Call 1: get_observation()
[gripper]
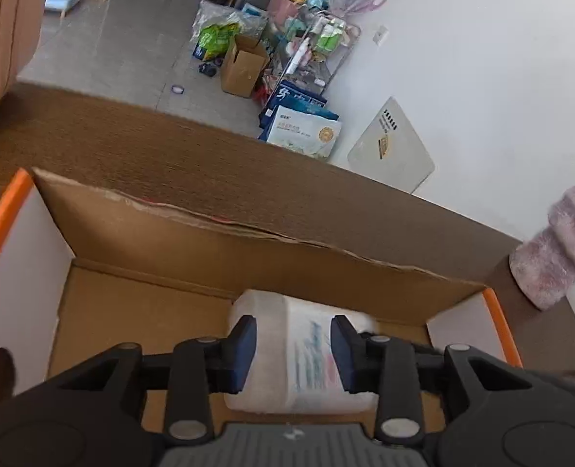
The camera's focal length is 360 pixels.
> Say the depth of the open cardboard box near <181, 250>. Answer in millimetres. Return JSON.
{"estimate_mm": 196}
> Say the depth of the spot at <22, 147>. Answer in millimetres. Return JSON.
{"estimate_mm": 225}
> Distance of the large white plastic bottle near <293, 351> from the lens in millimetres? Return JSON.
{"estimate_mm": 181}
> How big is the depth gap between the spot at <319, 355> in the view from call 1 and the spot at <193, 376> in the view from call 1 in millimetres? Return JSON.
{"estimate_mm": 107}
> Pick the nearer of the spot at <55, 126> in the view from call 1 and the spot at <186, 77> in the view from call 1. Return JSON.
{"estimate": "spot at <55, 126> in the view from call 1"}
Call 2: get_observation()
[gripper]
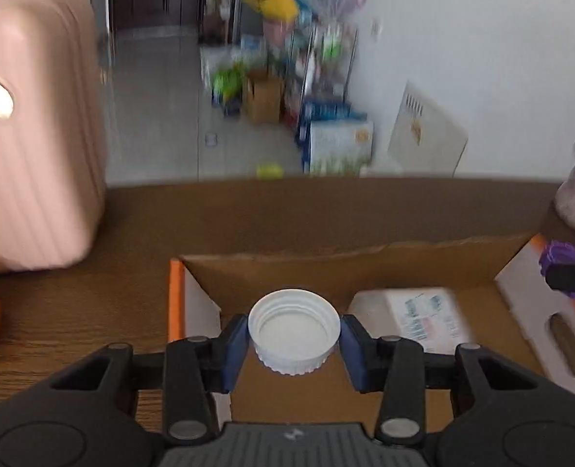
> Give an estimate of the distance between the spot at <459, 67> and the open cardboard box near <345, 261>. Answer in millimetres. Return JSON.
{"estimate_mm": 1071}
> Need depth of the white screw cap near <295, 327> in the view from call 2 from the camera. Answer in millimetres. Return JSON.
{"estimate_mm": 141}
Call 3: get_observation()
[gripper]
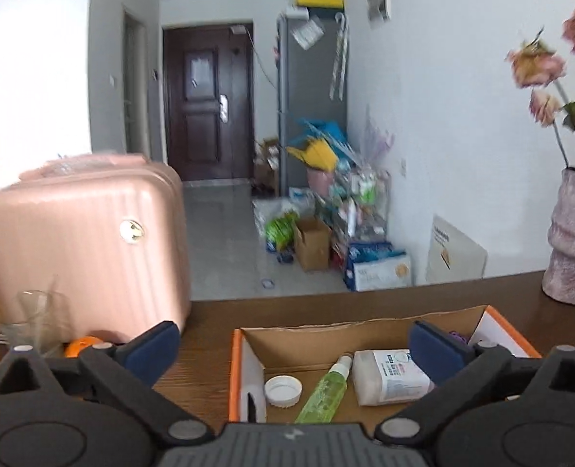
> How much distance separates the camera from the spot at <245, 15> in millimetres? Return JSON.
{"estimate_mm": 3988}
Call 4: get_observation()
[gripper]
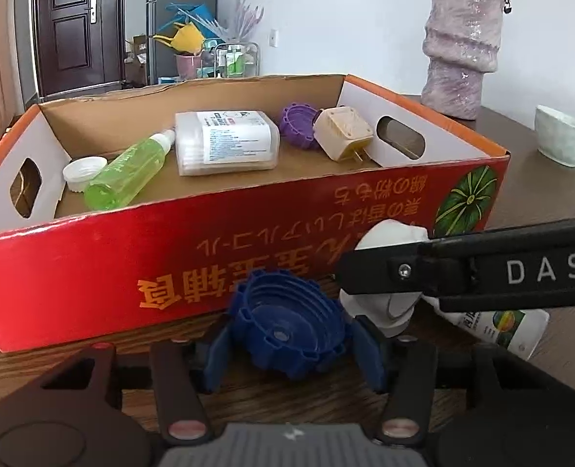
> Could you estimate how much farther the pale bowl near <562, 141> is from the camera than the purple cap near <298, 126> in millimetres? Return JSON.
{"estimate_mm": 64}
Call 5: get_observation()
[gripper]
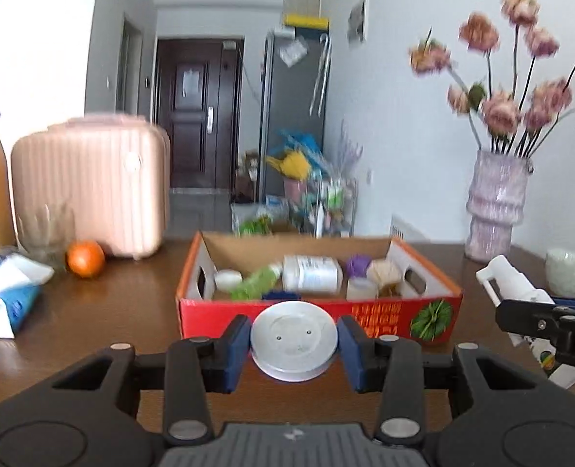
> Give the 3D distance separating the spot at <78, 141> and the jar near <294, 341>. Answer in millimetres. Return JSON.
{"estimate_mm": 564}
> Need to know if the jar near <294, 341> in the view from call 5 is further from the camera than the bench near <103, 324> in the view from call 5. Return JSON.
{"estimate": false}
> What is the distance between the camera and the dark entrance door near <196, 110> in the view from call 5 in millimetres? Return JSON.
{"estimate_mm": 4548}
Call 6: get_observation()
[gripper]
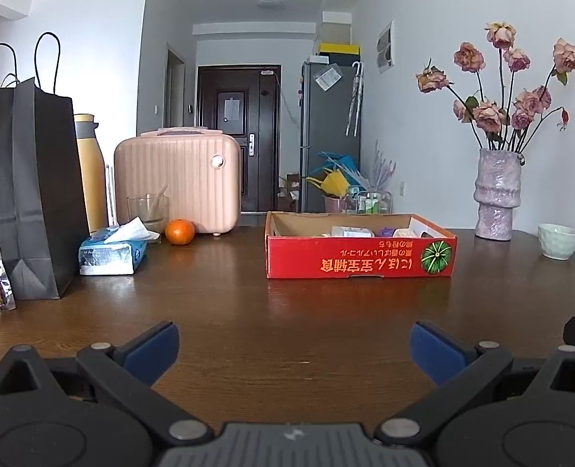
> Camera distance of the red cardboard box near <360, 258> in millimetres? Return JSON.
{"estimate_mm": 579}
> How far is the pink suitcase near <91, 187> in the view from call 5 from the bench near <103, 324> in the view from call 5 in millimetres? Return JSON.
{"estimate_mm": 262}
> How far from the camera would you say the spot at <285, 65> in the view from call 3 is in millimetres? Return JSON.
{"estimate_mm": 2736}
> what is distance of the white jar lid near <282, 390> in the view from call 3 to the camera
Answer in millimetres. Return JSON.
{"estimate_mm": 379}
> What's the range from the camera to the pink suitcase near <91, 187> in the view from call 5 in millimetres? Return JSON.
{"estimate_mm": 557}
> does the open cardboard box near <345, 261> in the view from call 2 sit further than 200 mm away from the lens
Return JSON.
{"estimate": true}
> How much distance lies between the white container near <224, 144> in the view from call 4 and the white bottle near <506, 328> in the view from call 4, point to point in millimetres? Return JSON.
{"estimate_mm": 234}
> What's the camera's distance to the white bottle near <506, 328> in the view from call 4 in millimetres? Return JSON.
{"estimate_mm": 142}
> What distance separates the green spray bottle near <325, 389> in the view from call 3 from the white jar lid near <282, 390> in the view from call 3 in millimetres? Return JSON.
{"estimate_mm": 51}
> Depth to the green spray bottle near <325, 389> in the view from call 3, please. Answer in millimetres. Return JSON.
{"estimate_mm": 359}
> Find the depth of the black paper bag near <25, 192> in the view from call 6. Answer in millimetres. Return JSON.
{"estimate_mm": 422}
